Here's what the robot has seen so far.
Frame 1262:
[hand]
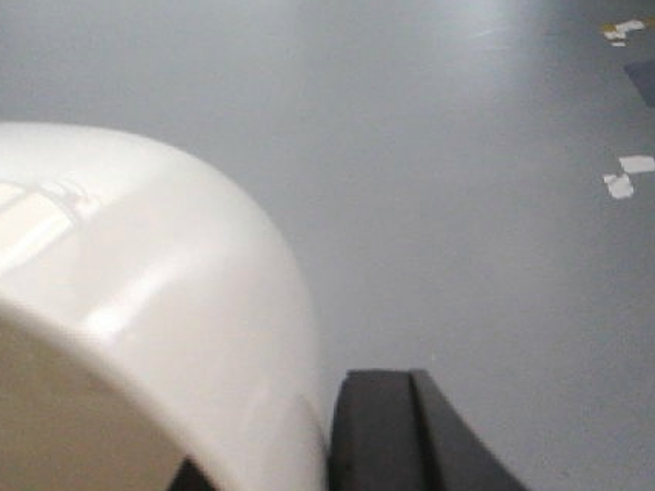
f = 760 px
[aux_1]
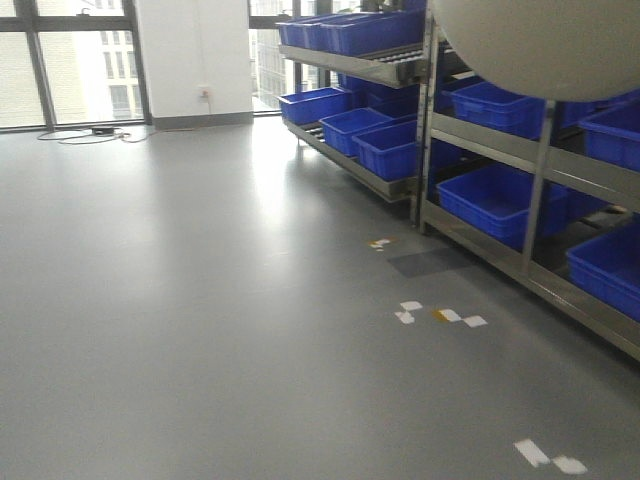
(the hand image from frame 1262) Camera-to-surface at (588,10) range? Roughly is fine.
roughly 1.9 meters
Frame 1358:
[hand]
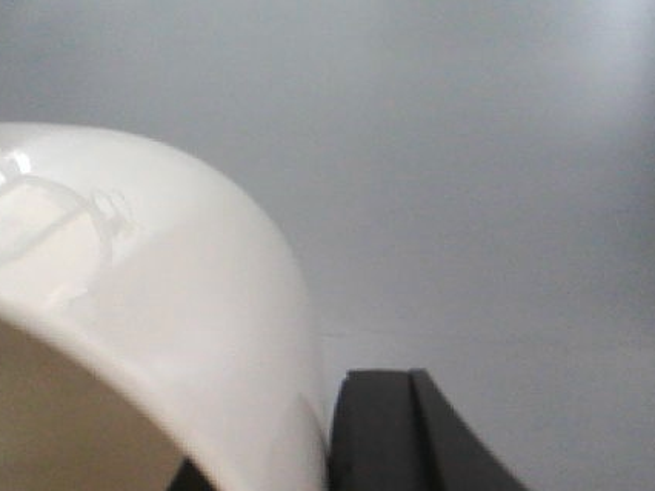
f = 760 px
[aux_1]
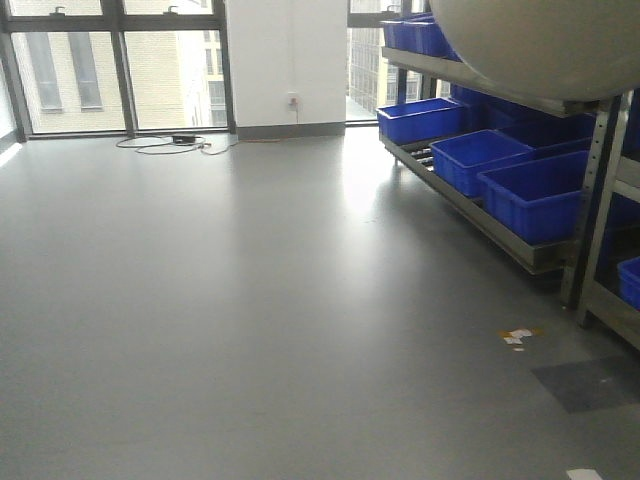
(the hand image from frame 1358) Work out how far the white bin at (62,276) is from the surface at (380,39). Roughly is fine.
roughly 2.0 meters
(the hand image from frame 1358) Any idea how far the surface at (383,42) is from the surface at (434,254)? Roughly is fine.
roughly 0.7 meters
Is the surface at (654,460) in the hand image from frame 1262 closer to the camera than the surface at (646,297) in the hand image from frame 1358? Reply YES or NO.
YES
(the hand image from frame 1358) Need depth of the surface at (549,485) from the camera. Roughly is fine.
roughly 1.1 meters
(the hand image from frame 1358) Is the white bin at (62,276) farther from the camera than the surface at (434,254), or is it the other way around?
the surface at (434,254)
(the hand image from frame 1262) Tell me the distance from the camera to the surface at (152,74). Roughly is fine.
roughly 2.0 meters
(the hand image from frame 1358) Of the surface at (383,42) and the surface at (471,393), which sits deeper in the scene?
the surface at (383,42)
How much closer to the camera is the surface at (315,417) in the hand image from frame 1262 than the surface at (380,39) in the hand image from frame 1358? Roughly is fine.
1.9 meters
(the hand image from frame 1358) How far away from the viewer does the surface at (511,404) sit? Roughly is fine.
roughly 1.2 meters
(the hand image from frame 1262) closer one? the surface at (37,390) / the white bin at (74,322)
the white bin at (74,322)
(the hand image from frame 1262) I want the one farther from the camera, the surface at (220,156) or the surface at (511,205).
the surface at (220,156)
